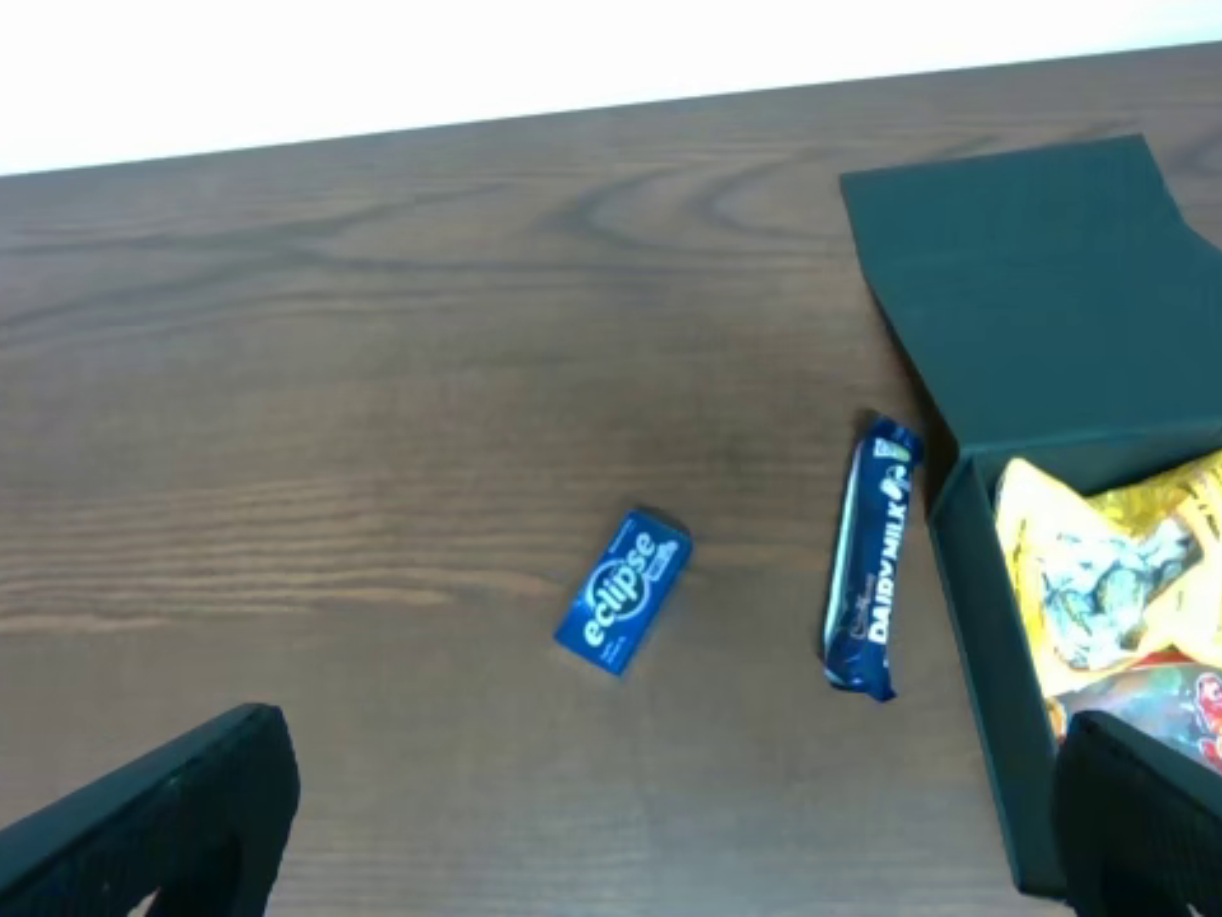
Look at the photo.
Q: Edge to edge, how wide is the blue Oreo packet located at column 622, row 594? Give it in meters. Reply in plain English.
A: Edge to edge, the blue Oreo packet located at column 622, row 594 spans 0.037m.
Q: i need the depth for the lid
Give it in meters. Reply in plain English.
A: From the look of it, the lid is 0.441m from the camera.
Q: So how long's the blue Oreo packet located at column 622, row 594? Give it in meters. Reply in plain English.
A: The longest measurement of the blue Oreo packet located at column 622, row 594 is around 0.079m.
